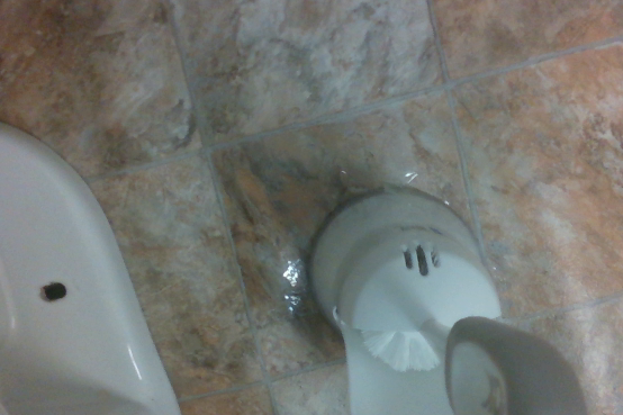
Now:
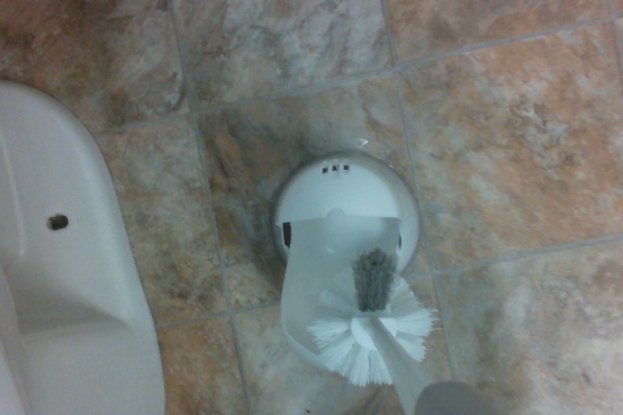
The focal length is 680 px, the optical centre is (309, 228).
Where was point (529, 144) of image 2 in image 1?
[606, 171]
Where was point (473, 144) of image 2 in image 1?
[544, 174]
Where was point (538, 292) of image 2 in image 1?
[619, 339]
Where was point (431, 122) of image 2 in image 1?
[492, 148]
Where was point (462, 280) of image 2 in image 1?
[533, 330]
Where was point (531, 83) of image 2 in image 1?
[607, 99]
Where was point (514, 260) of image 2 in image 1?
[592, 304]
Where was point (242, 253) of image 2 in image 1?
[276, 312]
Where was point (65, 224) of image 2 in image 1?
[63, 293]
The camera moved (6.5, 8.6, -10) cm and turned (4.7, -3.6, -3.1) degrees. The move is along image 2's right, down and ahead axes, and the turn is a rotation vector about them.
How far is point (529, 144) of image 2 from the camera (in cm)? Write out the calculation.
Same point in image 1: (606, 171)
Lens distortion: small
With the camera's turn undone = (606, 171) rotated by (-4.7, 3.6, 3.1) degrees = (659, 244)
Shift in x = 659 − 529 = 130 px
Pixels from centre = 659 − 309 = 350 px
Depth = (focal length × move right − pixels from centre × move ahead) ÷ shift = (680 × 6.5 − 350 × (-10)) ÷ 130 = (4420 − (-3500)) ÷ 130 = 7920 ÷ 130 = 60.9 cm
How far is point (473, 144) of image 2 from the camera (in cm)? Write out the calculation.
Same point in image 1: (544, 174)
Lens distortion: small
With the camera's turn undone = (544, 174) rotated by (-4.7, 3.6, 3.1) degrees = (593, 243)
Shift in x = 593 − 473 = 120 px
Pixels from centre = 593 − 309 = 284 px
Depth = (focal length × move right − pixels from centre × move ahead) ÷ shift = (680 × 6.5 − 284 × (-10)) ÷ 120 = (4420 − (-2840)) ÷ 120 = 7260 ÷ 120 = 60.5 cm
